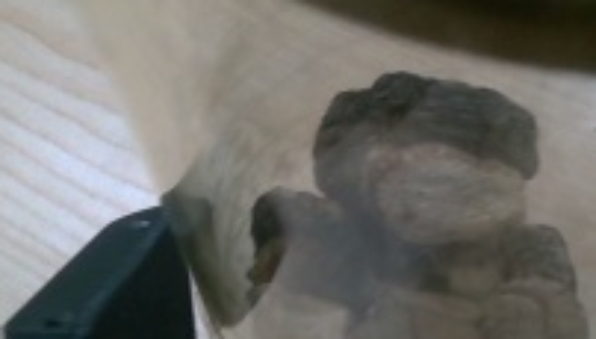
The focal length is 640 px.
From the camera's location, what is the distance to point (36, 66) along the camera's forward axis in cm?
21.8

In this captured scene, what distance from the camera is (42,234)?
0.182 metres

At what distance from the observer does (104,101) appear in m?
0.208

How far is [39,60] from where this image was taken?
220 millimetres

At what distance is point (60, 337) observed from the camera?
67 millimetres

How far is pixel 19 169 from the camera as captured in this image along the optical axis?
0.195 metres

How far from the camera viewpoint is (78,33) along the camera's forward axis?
0.226 metres

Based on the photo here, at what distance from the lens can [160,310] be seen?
85 millimetres

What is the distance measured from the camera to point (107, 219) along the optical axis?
183mm
